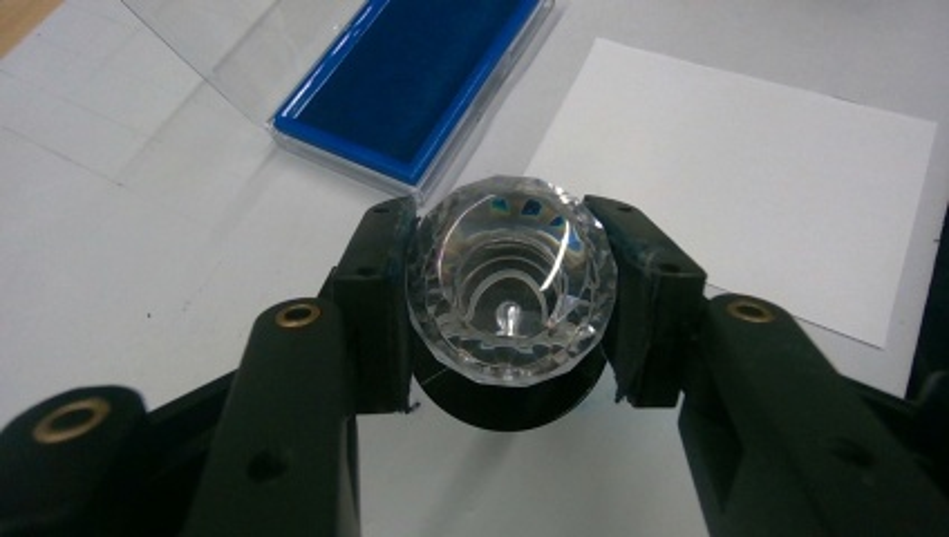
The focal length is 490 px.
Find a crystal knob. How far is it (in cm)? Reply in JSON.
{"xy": [511, 267], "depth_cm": 10.0}
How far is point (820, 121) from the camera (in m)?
0.206
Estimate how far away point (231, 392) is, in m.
0.062
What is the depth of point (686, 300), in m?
0.082
